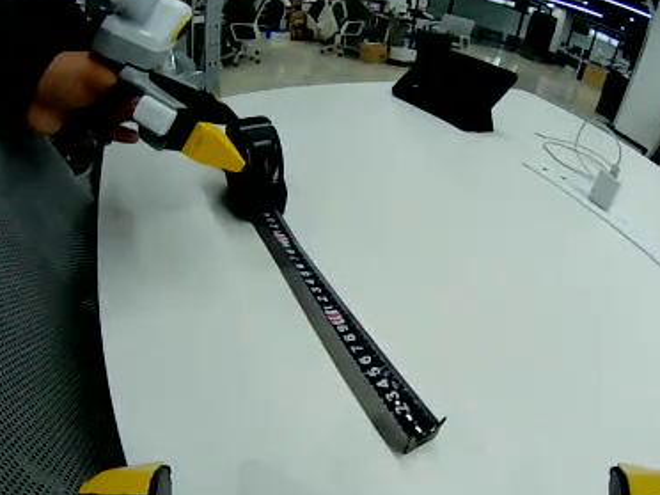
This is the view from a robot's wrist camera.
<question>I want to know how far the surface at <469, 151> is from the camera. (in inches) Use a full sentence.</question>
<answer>The z-distance from the camera to the surface at <469, 151> is 20.8 in.</answer>
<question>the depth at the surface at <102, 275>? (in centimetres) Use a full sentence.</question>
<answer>The camera is separated from the surface at <102, 275> by 28.7 cm.</answer>
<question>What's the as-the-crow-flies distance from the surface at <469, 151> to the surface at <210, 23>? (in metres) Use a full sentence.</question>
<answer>A straight line from the surface at <469, 151> to the surface at <210, 23> would be 0.901 m long.</answer>
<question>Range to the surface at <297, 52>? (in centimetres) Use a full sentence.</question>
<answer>The camera sees the surface at <297, 52> at a depth of 481.3 cm.</answer>
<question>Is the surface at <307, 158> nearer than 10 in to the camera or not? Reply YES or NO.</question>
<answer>NO.</answer>
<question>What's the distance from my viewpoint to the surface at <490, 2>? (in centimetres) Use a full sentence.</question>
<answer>The surface at <490, 2> appears at a camera distance of 502.3 cm.</answer>
